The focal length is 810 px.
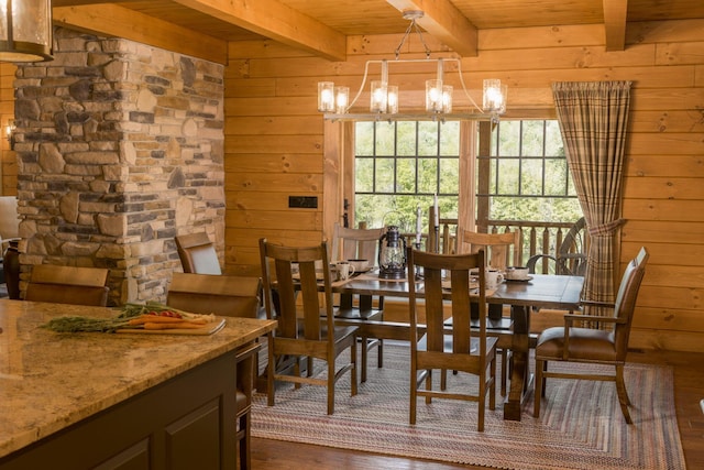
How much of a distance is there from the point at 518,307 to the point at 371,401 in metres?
1.02

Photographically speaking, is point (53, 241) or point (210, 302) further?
point (53, 241)

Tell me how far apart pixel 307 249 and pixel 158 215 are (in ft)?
7.02

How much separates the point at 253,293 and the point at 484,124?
390 centimetres

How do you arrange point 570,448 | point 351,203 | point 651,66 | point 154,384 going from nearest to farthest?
point 154,384 → point 570,448 → point 651,66 → point 351,203

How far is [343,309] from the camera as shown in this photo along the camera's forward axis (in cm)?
531

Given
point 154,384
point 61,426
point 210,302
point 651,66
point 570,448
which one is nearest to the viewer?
point 61,426

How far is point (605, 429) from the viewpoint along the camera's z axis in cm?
428

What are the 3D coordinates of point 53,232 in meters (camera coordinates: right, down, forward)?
(-2.18, -0.02, 5.91)

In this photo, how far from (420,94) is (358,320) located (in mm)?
2251

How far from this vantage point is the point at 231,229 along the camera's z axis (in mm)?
7141

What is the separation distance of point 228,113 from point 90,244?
74.2 inches

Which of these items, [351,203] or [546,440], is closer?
[546,440]

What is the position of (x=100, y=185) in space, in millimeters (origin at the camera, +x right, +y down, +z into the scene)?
(-1768, -348, 5691)

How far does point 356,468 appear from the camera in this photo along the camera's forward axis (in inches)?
149

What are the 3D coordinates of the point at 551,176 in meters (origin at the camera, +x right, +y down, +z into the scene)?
(1.60, -0.47, 6.50)

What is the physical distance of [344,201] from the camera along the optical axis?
6.89 m

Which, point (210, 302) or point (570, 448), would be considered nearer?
point (210, 302)

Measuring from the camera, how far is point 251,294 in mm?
3203

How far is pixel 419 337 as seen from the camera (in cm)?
519

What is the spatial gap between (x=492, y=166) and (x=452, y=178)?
0.34 metres

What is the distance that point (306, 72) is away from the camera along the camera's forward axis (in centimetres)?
679

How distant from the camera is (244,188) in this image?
7.06 meters
